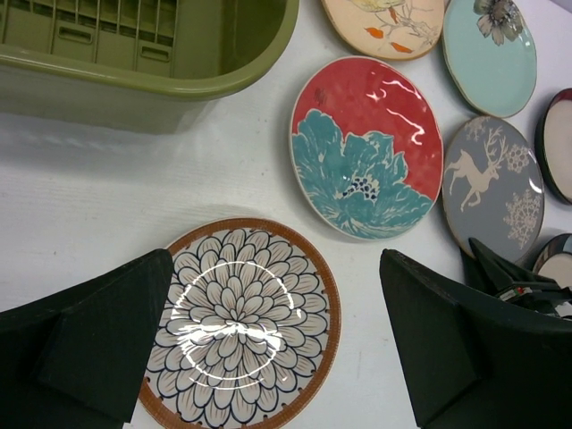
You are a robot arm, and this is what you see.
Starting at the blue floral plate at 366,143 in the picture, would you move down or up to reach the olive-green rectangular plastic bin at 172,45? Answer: up
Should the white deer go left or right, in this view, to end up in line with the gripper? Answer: left
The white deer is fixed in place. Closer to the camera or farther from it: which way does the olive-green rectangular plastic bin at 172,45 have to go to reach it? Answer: farther
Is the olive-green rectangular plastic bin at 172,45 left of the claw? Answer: Yes
